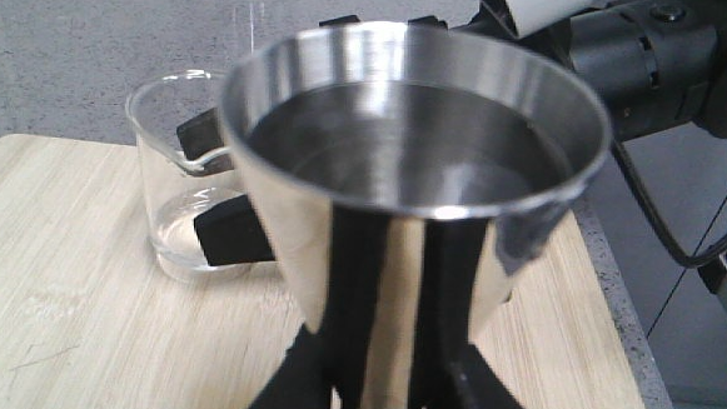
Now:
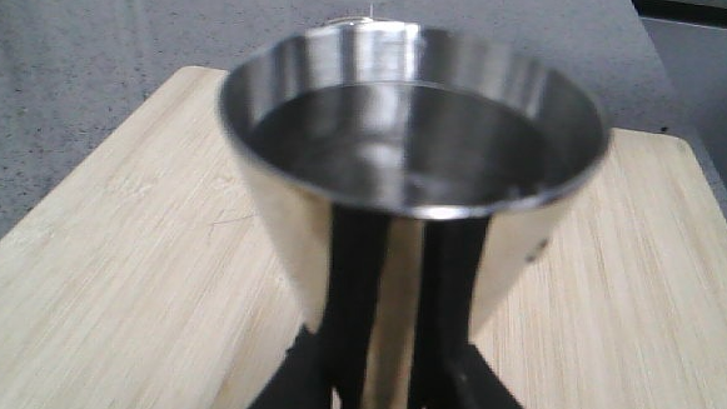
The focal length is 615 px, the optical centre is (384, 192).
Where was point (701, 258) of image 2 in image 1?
[576, 345]
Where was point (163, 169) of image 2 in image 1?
out of view
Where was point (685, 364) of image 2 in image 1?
out of view
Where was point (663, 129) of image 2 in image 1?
hidden
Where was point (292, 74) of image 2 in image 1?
moved
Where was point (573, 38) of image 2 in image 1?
hidden
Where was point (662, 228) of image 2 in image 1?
[538, 309]
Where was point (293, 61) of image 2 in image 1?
moved
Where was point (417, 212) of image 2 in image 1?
moved
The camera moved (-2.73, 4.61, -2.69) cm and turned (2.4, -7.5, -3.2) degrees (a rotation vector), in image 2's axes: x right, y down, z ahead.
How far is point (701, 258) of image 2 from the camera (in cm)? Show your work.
Same point in image 1: (576, 345)
Lens distortion: small
With the camera's turn undone = (576, 345) rotated by (-2.4, 7.5, 3.2) degrees = (661, 395)
Shift in y = 395 − 258 = 137 px
Pixels from centre = 395 − 192 = 203 px
Depth = (focal length × move down − pixels from centre × move ahead) / shift = (615 × 4.61 − 203 × (-2.69)) / 137 = (2835.15 − (-546.07)) / 137 = 3381.22 / 137 = 24.7 cm
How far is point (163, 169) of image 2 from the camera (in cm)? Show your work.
Same point in image 1: out of view, so can't triangulate
Depth ≈ 26.2 cm
